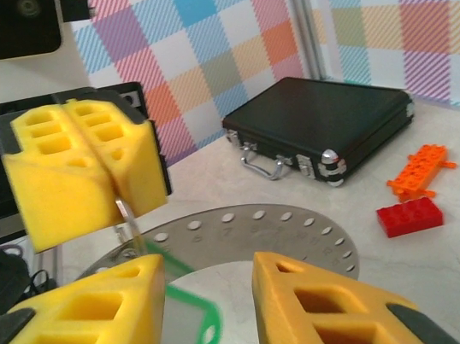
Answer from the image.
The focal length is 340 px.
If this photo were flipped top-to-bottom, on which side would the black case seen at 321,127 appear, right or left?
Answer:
right
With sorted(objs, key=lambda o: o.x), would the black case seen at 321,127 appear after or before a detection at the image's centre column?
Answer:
after
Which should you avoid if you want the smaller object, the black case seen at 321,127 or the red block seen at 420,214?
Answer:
the black case
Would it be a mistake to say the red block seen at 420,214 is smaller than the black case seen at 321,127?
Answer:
no
